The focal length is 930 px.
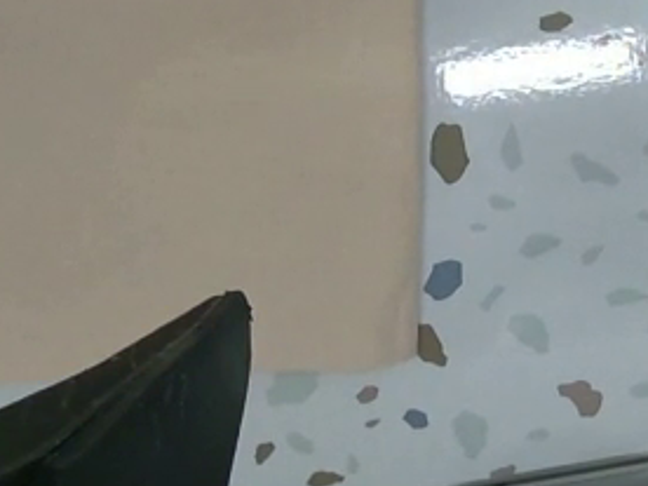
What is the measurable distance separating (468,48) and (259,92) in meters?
0.066

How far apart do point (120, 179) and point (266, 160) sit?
4.5 cm

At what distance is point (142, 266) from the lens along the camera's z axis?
0.312 meters

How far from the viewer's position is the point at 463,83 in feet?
0.941

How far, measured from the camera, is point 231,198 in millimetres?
301

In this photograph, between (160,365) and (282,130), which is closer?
(160,365)

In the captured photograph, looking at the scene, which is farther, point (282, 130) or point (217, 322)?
point (282, 130)

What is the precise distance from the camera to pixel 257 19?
27.8 cm

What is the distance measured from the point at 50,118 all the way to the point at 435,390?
0.157m

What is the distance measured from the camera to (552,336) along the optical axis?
1.062 feet

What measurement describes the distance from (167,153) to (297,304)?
65 mm

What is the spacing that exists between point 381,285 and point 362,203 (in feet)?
0.100

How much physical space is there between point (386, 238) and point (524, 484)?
0.388 feet

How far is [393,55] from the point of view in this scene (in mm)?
282

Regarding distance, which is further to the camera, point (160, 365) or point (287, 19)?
point (287, 19)

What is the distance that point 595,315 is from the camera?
320 millimetres

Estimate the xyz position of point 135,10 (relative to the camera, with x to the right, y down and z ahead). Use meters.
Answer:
(-0.054, -0.068, 0.278)

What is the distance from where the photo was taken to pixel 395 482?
0.350m

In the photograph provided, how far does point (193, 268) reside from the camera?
312 millimetres

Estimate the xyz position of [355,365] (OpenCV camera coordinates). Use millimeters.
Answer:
(12, 42, 326)

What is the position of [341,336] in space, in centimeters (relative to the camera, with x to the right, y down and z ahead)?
(0.7, 3.2, 32.2)
